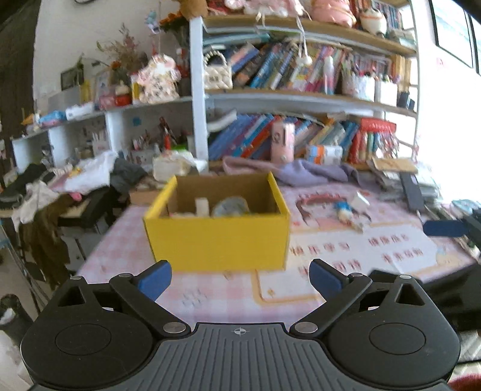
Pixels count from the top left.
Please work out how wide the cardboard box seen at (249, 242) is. ~23.5cm
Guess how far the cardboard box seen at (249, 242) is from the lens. ~36.6cm
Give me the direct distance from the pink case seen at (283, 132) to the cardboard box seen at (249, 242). ~52.7cm
